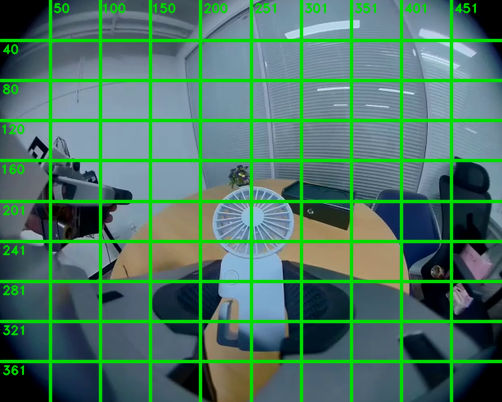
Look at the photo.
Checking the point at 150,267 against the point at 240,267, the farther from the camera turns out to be the point at 150,267.
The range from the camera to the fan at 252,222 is 4.5 inches.
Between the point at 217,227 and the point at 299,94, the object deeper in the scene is the point at 299,94.
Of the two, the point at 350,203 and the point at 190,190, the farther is the point at 190,190.
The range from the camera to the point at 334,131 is 25.7 inches.
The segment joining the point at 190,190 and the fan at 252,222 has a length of 75.2 inches.
